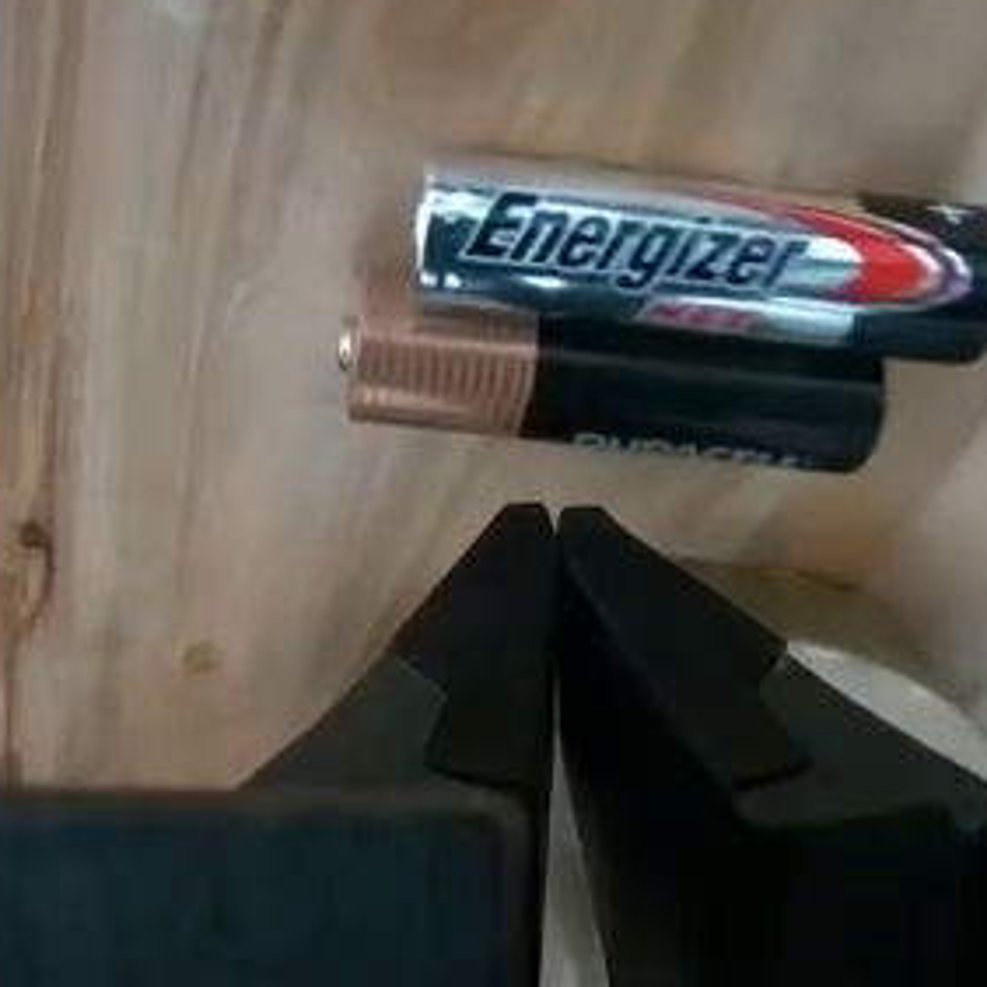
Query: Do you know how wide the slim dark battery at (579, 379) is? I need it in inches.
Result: Approximately 0.5in.
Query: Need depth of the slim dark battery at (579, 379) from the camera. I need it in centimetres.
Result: I'd estimate 11.3cm.
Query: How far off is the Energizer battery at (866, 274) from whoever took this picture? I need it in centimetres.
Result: 10.7cm, roughly.
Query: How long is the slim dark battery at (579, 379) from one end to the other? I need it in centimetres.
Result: Looks like 5.6cm.
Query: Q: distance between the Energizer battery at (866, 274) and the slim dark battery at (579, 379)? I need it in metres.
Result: That's roughly 0.029m.
